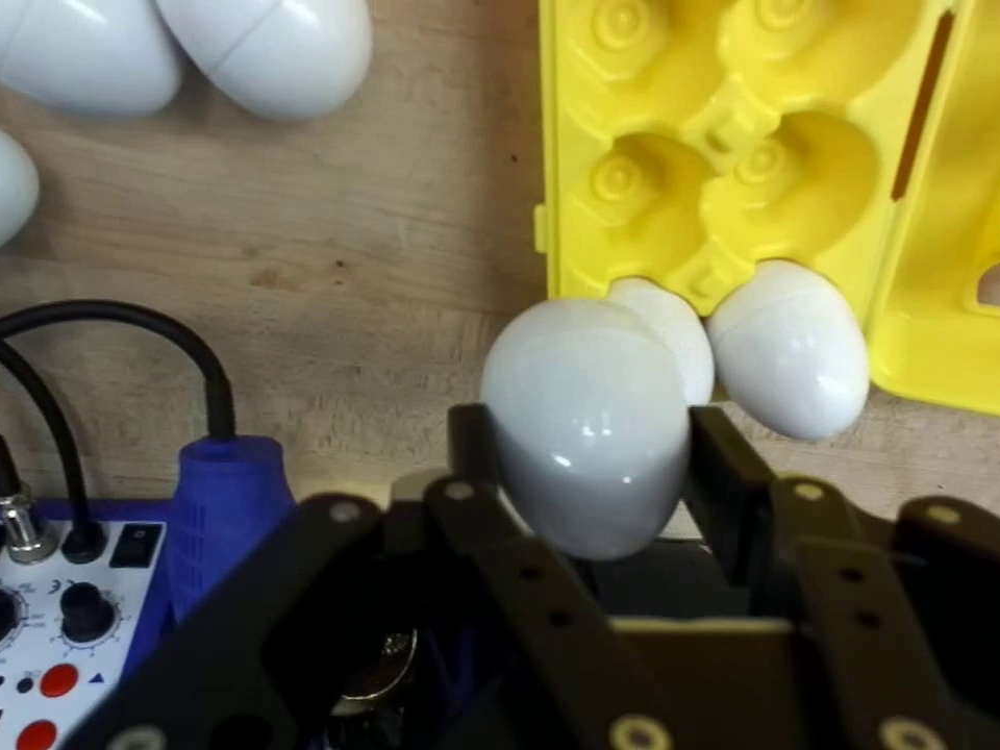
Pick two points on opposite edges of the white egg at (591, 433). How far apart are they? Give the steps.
Real span ~ 5.4 cm
Edges: (557, 300), (624, 556)
Apparent span = sqrt((624 - 557)**2 + (556 - 300)**2) = 265 px
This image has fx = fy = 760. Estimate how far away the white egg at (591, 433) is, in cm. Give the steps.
Distance from the camera = focal length * real span / apparent span = 760 * 5.4 / 265 = 15.5 cm
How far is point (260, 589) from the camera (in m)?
0.10
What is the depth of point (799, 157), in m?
0.24
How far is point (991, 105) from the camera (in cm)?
23.4
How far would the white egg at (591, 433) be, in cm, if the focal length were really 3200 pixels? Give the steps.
Distance from the camera = focal length * real span / apparent span = 3200 * 5.4 / 265 = 65.2 cm
